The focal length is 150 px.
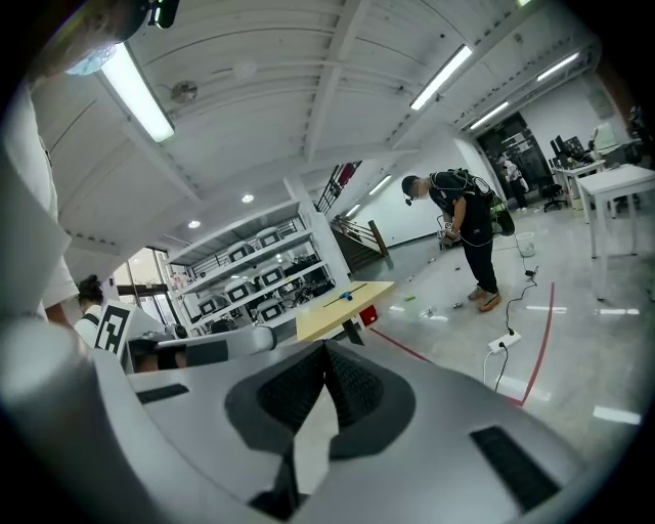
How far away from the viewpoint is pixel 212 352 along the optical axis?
0.318ft

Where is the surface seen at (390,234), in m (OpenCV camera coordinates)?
(2.576, -1.178, 5.729)

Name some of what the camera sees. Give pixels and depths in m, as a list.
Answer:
- squeegee (348, 296): 0.948 m

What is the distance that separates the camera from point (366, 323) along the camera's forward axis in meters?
1.95

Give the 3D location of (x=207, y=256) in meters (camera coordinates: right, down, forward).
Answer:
(-1.761, -0.128, 1.990)

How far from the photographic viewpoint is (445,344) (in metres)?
0.99

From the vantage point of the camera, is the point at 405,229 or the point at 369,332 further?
the point at 405,229

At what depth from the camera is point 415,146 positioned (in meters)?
3.23

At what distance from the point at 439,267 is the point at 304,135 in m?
3.26

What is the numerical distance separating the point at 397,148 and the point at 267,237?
370.2 cm

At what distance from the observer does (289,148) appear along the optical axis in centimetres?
214.3

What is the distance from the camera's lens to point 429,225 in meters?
4.16

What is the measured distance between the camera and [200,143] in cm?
126.4

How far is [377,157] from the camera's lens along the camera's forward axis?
2984mm

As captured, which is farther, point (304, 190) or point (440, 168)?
point (440, 168)

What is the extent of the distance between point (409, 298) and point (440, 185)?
60.33 inches

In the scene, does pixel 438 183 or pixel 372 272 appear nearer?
pixel 438 183

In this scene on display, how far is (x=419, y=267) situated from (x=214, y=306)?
3.73 metres
